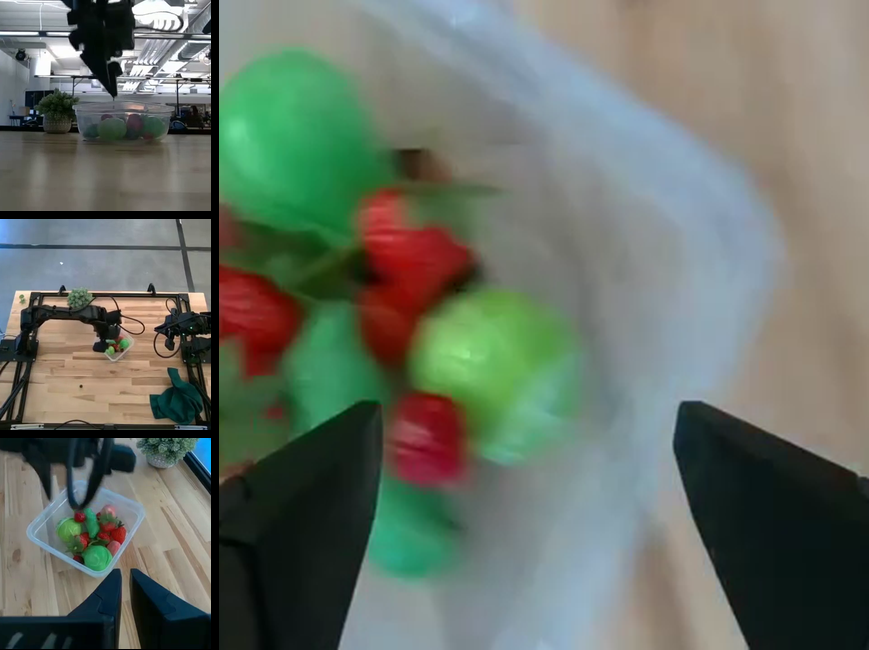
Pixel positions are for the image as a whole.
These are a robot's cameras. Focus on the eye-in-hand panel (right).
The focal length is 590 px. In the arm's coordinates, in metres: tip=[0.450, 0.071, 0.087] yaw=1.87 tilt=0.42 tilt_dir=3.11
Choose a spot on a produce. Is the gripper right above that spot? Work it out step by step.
Produce: pixel (348, 325)
Where the gripper would land: (495, 407)
Gap right in the image ≈ -0.042 m
Gap up in the image ≈ 0.023 m
Image right, in the arm's axes = (cos(yaw), sin(yaw)) = (cos(1.87), sin(1.87)) = (-0.295, 0.956)
Image up, in the arm's axes = (-sin(yaw), cos(yaw)) = (-0.956, -0.295)
Move = gap right × image right + gap up × image up = -0.042 × (-0.295, 0.956) + 0.023 × (-0.956, -0.295) = (-0.010, -0.047) m
Target = tip + move = (0.450, 0.071) + (-0.010, -0.047) = (0.440, 0.024) m
Distance to move = √((-0.010)² + (-0.047)²) = 0.048 m
Lined up (within 0.02 m)? 0.048 ≥ 0.02, so no
